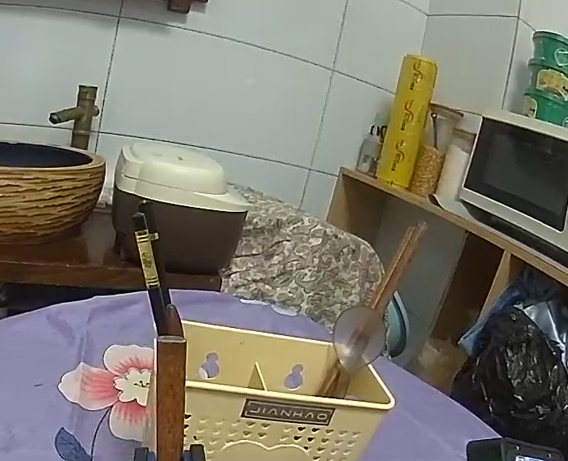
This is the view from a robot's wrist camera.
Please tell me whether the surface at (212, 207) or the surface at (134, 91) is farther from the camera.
the surface at (134, 91)
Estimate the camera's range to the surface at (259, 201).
110.1 centimetres
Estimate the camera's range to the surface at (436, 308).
130.5 centimetres
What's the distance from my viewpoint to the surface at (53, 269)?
72.9 centimetres
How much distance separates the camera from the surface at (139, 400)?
44.4 centimetres
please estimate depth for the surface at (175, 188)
76.9 centimetres
